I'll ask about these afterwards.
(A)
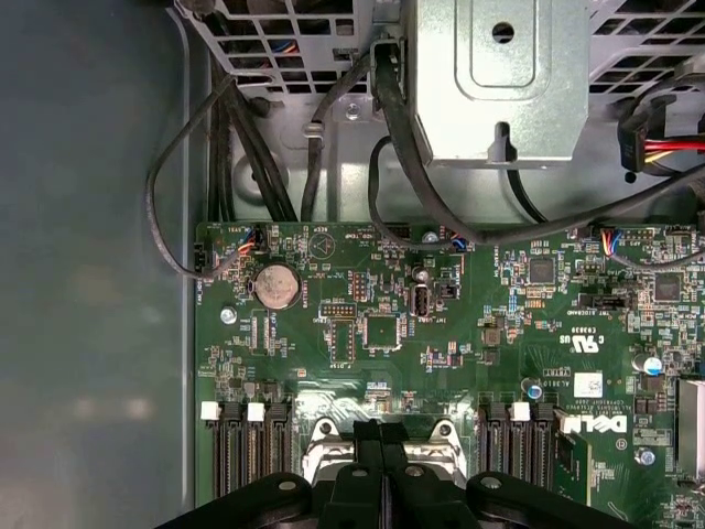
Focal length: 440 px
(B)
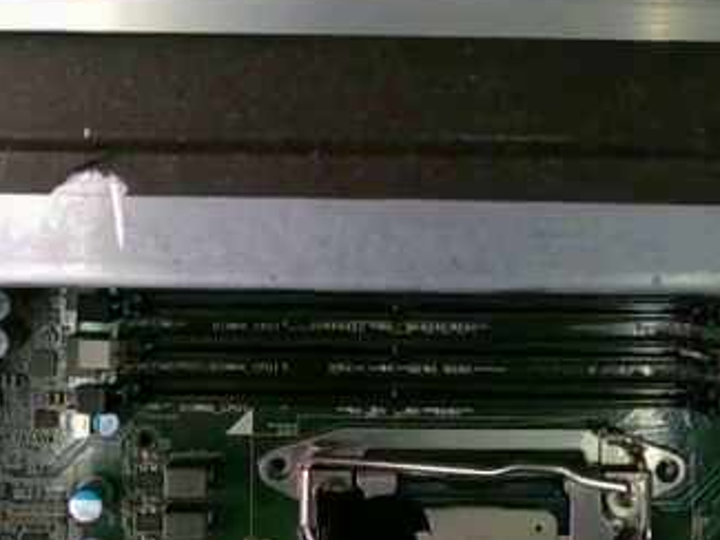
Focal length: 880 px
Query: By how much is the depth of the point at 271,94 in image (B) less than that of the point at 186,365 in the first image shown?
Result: 13.9 centimetres
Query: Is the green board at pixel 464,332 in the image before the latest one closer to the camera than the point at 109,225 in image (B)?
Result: no
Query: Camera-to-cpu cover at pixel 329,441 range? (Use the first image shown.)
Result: 20.1 centimetres
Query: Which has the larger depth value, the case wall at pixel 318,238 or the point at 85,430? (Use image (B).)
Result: the point at 85,430
